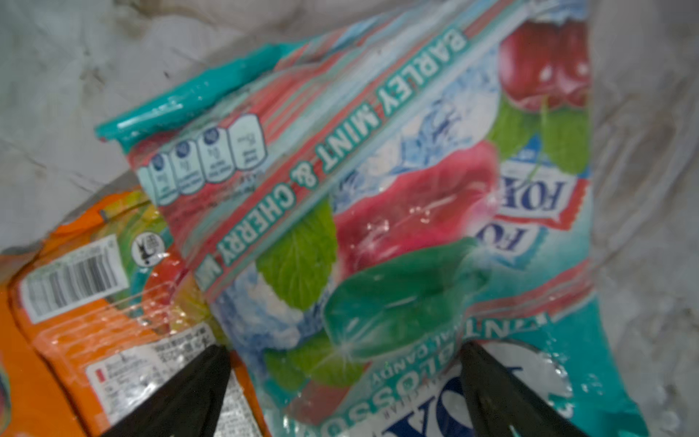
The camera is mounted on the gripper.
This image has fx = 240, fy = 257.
**Pick the farther one: pixel 102,405 or pixel 226,149. Answer in a sentence.**
I'd go with pixel 102,405.

**Find the distance between pixel 91,67 and pixel 102,405. Answer in a sentence.**
They're about 0.121 meters apart.

**Estimate, in the real 3D scene, the distance from pixel 73,49 to pixel 536,170. Tell me briefly.**
Around 0.173 meters, point to point.

